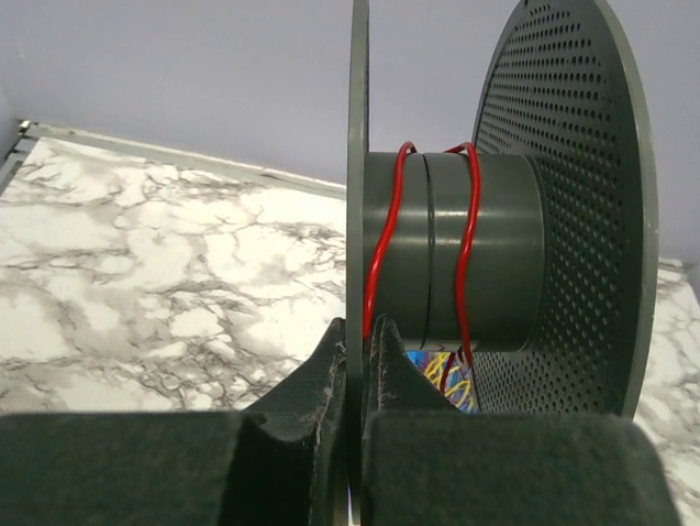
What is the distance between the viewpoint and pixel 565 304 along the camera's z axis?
5.25 inches

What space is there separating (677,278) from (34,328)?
3.307 ft

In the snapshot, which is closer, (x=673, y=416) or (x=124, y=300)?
(x=124, y=300)

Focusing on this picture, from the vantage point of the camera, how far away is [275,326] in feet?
1.99

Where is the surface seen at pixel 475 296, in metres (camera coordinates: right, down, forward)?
(0.041, 0.011, 0.154)

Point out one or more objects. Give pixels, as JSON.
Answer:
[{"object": "red cable", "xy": [464, 252]}]

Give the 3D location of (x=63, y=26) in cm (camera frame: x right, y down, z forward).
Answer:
(-34.4, -28.4, 60.1)

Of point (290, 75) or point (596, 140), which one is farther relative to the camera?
point (290, 75)

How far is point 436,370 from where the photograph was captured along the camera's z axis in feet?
1.90

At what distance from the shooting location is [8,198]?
0.63m

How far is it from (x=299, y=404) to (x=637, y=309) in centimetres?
7.6

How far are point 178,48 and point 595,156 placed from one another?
2.013 feet

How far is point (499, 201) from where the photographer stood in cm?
15.3

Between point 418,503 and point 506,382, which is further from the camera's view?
point 506,382

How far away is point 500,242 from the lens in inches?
5.88

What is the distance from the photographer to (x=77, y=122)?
714mm

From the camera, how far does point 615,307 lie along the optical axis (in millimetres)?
108

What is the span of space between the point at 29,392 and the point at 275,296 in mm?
275
